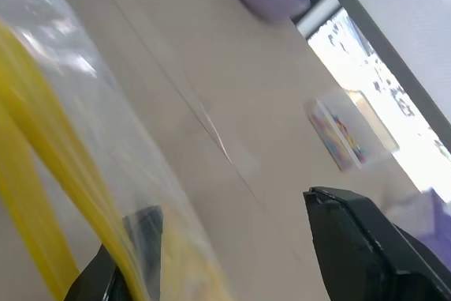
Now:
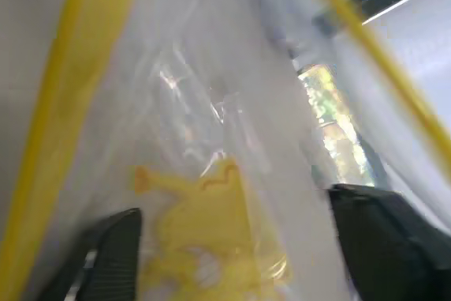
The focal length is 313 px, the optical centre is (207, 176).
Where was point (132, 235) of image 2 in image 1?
on the gripper
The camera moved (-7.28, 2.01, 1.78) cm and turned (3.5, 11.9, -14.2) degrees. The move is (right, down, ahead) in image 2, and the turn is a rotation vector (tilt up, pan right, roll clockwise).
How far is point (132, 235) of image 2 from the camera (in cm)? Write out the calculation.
In image 1: it moves with the camera, so can't triangulate
Estimated depth ≈ 9.2 cm
